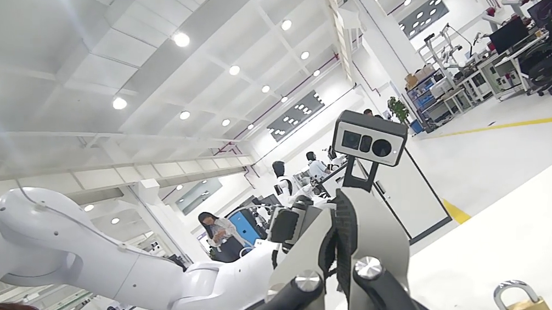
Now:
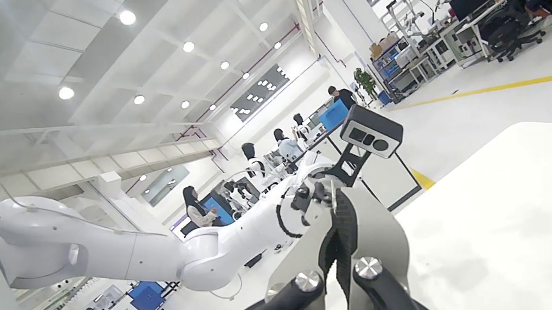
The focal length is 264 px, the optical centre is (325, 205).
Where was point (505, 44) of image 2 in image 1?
[546, 77]
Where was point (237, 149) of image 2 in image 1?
[268, 167]
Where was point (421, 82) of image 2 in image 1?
[455, 113]
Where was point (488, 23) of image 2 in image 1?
[529, 57]
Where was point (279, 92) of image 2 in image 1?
[313, 116]
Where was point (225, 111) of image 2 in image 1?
[262, 131]
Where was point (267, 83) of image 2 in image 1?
[303, 107]
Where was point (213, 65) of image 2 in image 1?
[255, 88]
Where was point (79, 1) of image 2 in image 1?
[138, 21]
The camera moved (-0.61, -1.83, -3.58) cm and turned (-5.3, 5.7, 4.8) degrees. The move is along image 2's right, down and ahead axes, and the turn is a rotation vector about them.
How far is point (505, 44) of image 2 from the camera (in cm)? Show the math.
Same point in image 1: (546, 77)
Lens distortion: too large to triangulate
Depth ~ 343.0 cm
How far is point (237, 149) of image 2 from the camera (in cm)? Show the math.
Same point in image 1: (268, 167)
Lens distortion: small
Without the rotation = (268, 167) rotated by (5.3, -5.7, -4.8) degrees = (234, 147)
Shift in x = 234 - 237 = -3 px, too small to triangulate
Depth ~ 577.3 cm
